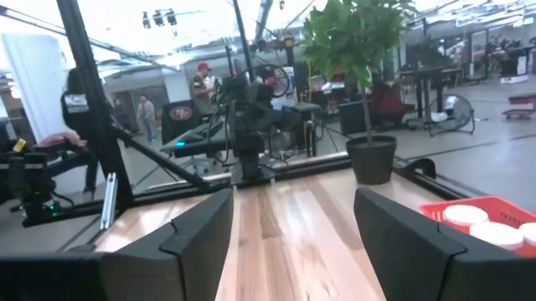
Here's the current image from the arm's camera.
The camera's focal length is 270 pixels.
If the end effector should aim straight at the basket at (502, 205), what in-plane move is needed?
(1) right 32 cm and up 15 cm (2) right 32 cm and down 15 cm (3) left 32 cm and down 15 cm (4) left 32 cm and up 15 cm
(2) right 32 cm and down 15 cm
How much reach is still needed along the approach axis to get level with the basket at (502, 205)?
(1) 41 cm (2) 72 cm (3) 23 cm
(3) 23 cm
